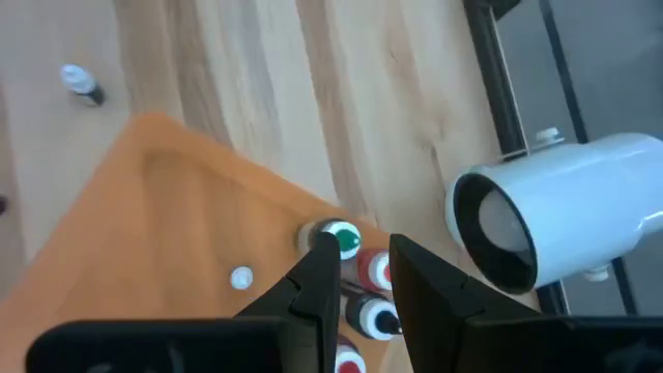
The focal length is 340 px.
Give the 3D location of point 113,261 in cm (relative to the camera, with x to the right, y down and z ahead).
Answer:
(-18.1, 6.1, 27.5)

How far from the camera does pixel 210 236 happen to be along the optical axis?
0.301 metres

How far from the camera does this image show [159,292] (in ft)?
0.926

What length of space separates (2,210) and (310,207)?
0.804 feet

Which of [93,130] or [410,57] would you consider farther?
[410,57]

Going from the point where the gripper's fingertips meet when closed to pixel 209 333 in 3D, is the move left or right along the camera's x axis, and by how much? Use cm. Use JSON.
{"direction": "left", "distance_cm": 2.4}

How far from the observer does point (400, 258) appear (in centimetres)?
9.1

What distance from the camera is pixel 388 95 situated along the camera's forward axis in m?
0.379

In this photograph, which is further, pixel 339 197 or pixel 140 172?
pixel 339 197

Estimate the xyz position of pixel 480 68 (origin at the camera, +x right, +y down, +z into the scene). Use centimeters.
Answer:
(18.9, -15.3, 42.6)

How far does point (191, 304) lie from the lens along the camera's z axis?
28.9 centimetres

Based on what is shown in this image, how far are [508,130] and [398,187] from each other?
168 mm

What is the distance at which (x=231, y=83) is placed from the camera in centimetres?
32.6

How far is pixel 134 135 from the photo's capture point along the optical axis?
0.963ft

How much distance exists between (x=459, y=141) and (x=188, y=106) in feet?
0.985

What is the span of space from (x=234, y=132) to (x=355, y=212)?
0.473ft

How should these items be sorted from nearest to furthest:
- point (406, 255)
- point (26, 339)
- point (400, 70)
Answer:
1. point (406, 255)
2. point (26, 339)
3. point (400, 70)

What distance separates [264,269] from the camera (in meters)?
0.311

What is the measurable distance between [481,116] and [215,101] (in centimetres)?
31.2

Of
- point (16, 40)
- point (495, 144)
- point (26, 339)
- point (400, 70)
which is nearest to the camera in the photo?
point (26, 339)

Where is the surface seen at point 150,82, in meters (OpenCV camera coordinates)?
(-0.165, -0.096, 0.303)

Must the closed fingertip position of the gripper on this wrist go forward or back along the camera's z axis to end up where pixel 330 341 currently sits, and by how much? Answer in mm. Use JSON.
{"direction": "back", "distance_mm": 32}

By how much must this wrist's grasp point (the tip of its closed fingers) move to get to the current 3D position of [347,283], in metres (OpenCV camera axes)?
(0.003, 0.066, 0.191)

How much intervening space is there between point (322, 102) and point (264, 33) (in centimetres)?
9.1

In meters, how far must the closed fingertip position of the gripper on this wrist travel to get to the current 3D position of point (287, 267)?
0.223

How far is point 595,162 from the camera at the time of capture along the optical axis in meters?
0.258
